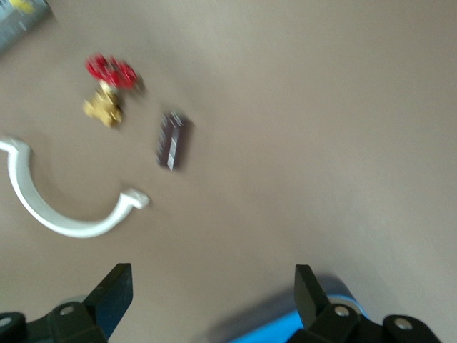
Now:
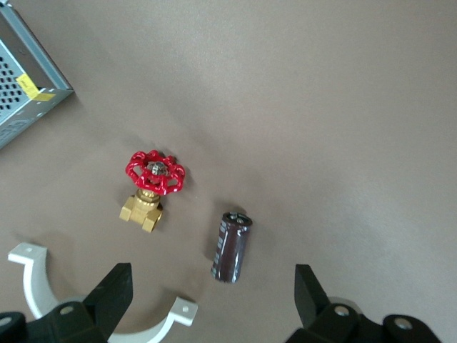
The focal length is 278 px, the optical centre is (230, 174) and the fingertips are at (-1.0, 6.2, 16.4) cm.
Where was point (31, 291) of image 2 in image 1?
[15, 177]
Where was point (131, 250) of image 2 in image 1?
[95, 147]
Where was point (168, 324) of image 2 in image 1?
[124, 206]
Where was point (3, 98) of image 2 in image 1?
out of view
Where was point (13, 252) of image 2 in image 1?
[1, 141]
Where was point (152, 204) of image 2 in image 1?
[111, 102]
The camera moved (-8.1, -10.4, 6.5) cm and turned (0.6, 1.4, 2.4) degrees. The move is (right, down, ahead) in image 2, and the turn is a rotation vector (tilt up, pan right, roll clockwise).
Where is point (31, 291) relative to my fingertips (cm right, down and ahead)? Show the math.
Match in image 1: (15, 177)
Lens distortion: small
Corrected for the turn = (15, 177) rotated by (-0.6, -1.4, -2.4) degrees = (4, 189)
Parallax in y = 189 - 291 = -102 px
Pixels from centre = 189 - 174 = 15 px
Depth = (focal length × move down - pixels from centre × move ahead) / parallax = (278 × (-10.4) - 15 × 6.5) / (-102) = (-2891.2 - 97.5) / (-102) = -2988.7 / (-102) = 29.3 cm
Right of the camera ≈ -21.3 cm
Down from the camera ≈ 12.4 cm
Offset = (right, down, depth) - fingertips = (-21.3, 12.4, 29.3) - (-1.0, 6.2, 16.4) = (-20.3, 6.2, 12.9) cm
Would closing now pinch that exact spot? no
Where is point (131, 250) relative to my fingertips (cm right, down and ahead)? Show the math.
Match in image 1: (95, 147)
Lens distortion: small
Corrected for the turn = (95, 147) rotated by (-0.6, -1.4, -2.4) degrees = (86, 156)
Parallax in y = 156 - 250 = -94 px
Pixels from centre = 156 - 174 = -18 px
Depth = (focal length × move down - pixels from centre × move ahead) / parallax = (278 × (-10.4) - (-18) × 6.5) / (-94) = (-2891.2 - (-117)) / (-94) = -2774.2 / (-94) = 29.5 cm
Right of the camera = (x - centre x) × depth / focal length = (131 - 230) × 29.5 / 278 = -10.5 cm
Down from the camera = (y - centre y) × depth / focal length = (250 - 174) × 29.5 / 278 = 8.1 cm
Offset = (right, down, depth) - fingertips = (-10.5, 8.1, 29.5) - (-1.0, 6.2, 16.4) = (-9.5, 1.9, 13.1) cm
Would closing now pinch that exact spot? no
